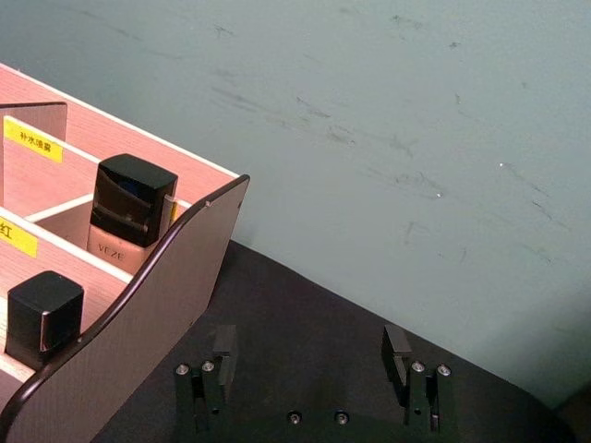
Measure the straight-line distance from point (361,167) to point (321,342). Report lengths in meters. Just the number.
0.185
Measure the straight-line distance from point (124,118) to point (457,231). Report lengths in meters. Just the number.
0.419
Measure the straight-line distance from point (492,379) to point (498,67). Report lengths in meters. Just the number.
0.327
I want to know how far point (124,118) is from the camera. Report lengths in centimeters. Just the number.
45.8
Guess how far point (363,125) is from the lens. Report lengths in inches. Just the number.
14.7
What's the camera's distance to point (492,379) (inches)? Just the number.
15.8
